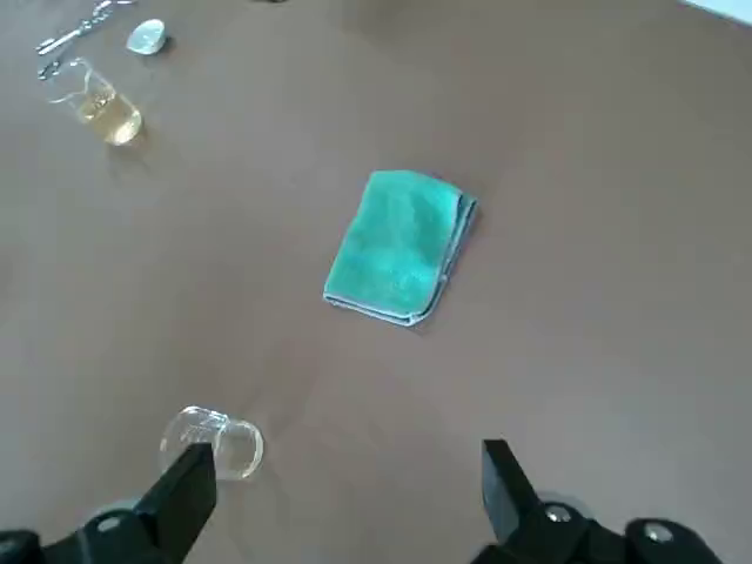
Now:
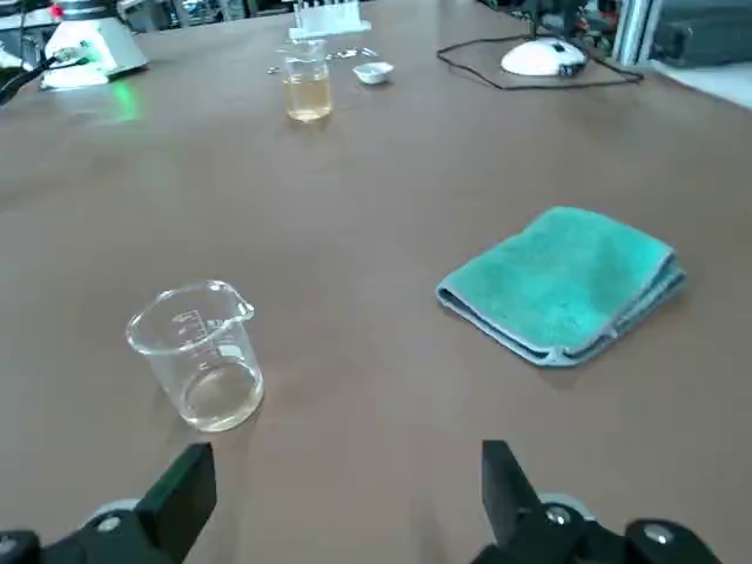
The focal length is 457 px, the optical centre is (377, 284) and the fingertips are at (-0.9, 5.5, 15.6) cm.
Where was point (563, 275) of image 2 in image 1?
[398, 243]
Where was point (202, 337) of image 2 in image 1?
[200, 427]
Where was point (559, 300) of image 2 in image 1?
[403, 267]
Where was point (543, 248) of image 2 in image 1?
[378, 223]
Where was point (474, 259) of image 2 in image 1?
[336, 255]
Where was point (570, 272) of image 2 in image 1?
[402, 238]
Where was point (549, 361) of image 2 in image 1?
[413, 322]
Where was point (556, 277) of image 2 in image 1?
[395, 248]
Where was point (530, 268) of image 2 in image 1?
[376, 247]
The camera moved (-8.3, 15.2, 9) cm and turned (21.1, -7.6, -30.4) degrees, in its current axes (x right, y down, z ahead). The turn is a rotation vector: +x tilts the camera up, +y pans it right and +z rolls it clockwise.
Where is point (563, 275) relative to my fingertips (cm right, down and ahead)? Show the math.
In image 1: (398, 243)
Lens distortion: small
With the camera's turn undone = (398, 243) rotated by (-21.1, 7.6, 30.4) degrees = (433, 442)
Parallax in y = 442 - 275 = 167 px
Pixels from centre = 442 - 284 = 158 px
Depth = (focal length * move down - pixels from centre * move ahead) / parallax = (457 * 15.2 - 158 * 9) / 167 = (6946.4 - 1422) / 167 = 5524.4 / 167 = 33.1 cm
Right of the camera = (x - centre x) * depth / focal length = (563 - 377) * 33.1 / 457 = 13.5 cm
Down from the camera = (y - centre y) * depth / focal length = (275 - 284) * 33.1 / 457 = -0.7 cm
Offset = (right, down, depth) - fingertips = (13.5, -0.7, 33.1) - (-0.9, 5.5, 15.6) = (14.4, -6.2, 17.5) cm
Between the fingers? no
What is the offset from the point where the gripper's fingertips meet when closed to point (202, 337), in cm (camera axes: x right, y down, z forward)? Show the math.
In image 1: (200, 427)
Lens distortion: small
With the camera's turn undone = (200, 427) rotated by (-21.1, 7.6, 30.4) degrees = (145, 506)
Parallax in y = 506 - 337 = 169 px
Pixels from centre = 506 - 284 = 222 px
Depth = (focal length * move down - pixels from centre * move ahead) / parallax = (457 * 15.2 - 222 * 9) / 169 = (6946.4 - 1998) / 169 = 4948.4 / 169 = 29.3 cm
Right of the camera = (x - centre x) * depth / focal length = (202 - 377) * 29.3 / 457 = -11.2 cm
Down from the camera = (y - centre y) * depth / focal length = (337 - 284) * 29.3 / 457 = 3.4 cm
Offset = (right, down, depth) - fingertips = (-11.2, 3.4, 29.3) - (-0.9, 5.5, 15.6) = (-10.3, -2.1, 13.7) cm
Between the fingers? no
